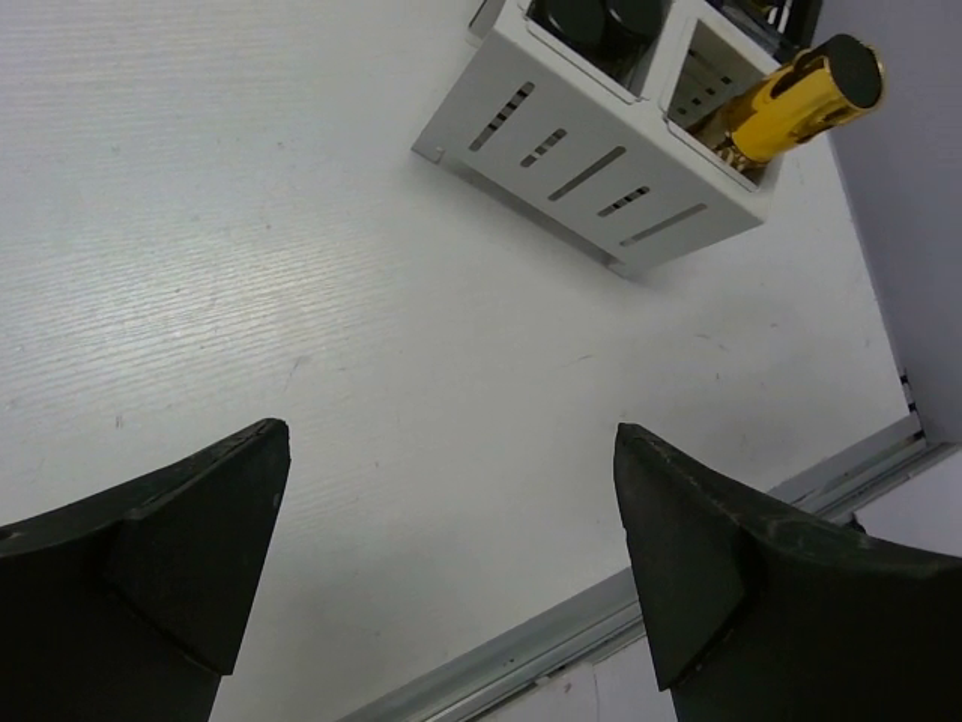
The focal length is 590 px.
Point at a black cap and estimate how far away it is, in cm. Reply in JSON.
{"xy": [857, 71], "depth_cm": 27.6}
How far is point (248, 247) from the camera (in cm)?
35.0
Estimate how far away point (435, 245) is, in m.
0.397
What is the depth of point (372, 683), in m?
0.351
